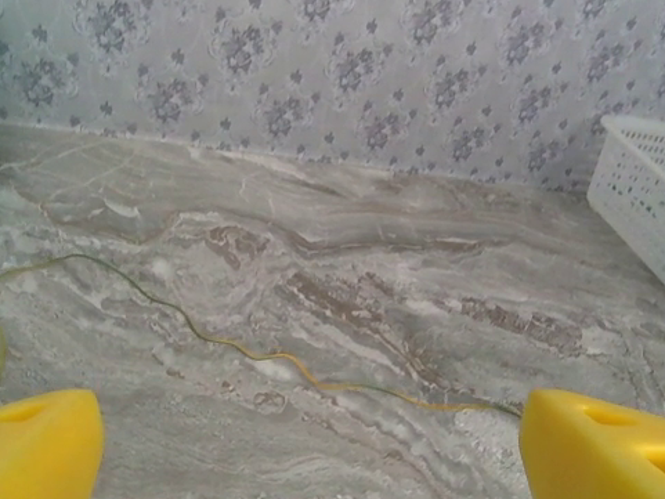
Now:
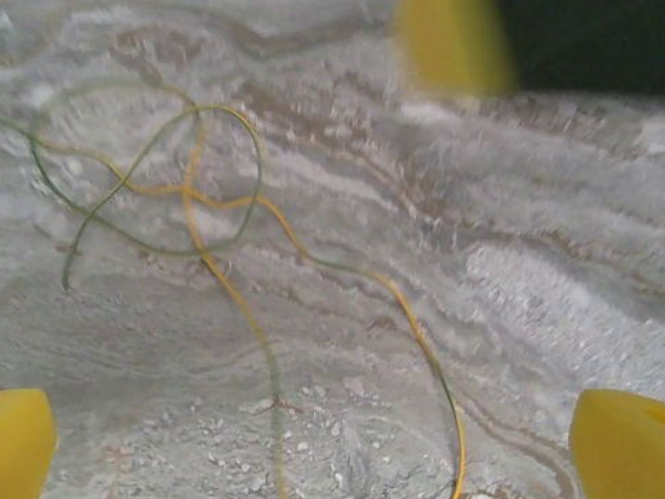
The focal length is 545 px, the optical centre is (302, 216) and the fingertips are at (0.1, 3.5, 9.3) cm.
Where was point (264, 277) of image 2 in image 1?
[310, 411]
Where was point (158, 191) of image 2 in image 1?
[237, 341]
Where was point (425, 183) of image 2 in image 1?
[423, 357]
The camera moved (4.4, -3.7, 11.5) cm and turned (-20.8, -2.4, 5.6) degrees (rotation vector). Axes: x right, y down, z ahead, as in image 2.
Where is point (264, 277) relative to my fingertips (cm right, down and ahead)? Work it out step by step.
Match in image 1: (310, 411)
Lens distortion: small
Corrected for the turn = (310, 411) rotated by (20.8, 2.4, -5.6) degrees = (340, 203)
Disparity in x = 340 − 264 = 76 px
Pixels from centre = 340 − 302 = 38 px
Depth = (focal length × move right − pixels from centre × move ahead) / disparity = (545 × 4.4 − 38 × 11.5) / 76 = (2398 − 437) / 76 = 1961 / 76 = 25.8 cm
Right of the camera = (x − centre x) × depth / focal length = (264 − 302) × 25.8 / 545 = -1.8 cm
Down from the camera = (y − centre y) × depth / focal length = (277 − 216) × 25.8 / 545 = 2.9 cm
From the fingertips = (right, down, depth) − fingertips = (-1.8, 2.9, 25.8) − (0.1, 3.5, 9.3) = (-1.9, -0.6, 16.5) cm
Between the fingers? no
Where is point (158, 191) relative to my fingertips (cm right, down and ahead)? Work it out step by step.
Match in image 1: (237, 341)
Lens distortion: small
Corrected for the turn = (237, 341) rotated by (20.8, 2.4, -5.6) degrees = (264, 145)
Disparity in x = 264 − 158 = 106 px
Pixels from centre = 264 − 302 = -38 px
Depth = (focal length × move right − pixels from centre × move ahead) / disparity = (545 × 4.4 − (-38) × 11.5) / 106 = (2398 − (-437)) / 106 = 2835 / 106 = 26.7 cm
Right of the camera = (x − centre x) × depth / focal length = (158 − 302) × 26.7 / 545 = -7.1 cm
Down from the camera = (y − centre y) × depth / focal length = (191 − 216) × 26.7 / 545 = -1.2 cm
From the fingertips = (right, down, depth) − fingertips = (-7.1, -1.2, 26.7) − (0.1, 3.5, 9.3) = (-7.2, -4.7, 17.4) cm
Between the fingers? no
